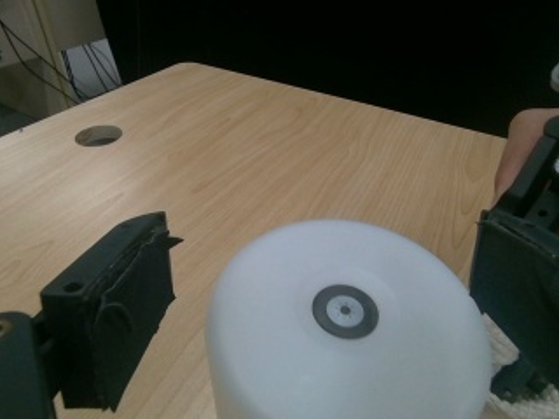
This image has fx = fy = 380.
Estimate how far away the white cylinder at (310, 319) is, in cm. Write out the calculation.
True span ≈ 7.9 cm
Edge pixels: (208, 319), (481, 319)
Span in the image = 481 − 208 = 273 px
Depth = focal length × true span ÷ span in the image = 380 × 7.9 ÷ 273 = 11.0 cm
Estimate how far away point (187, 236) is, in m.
0.301
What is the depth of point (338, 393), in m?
0.091
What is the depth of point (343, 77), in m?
0.754
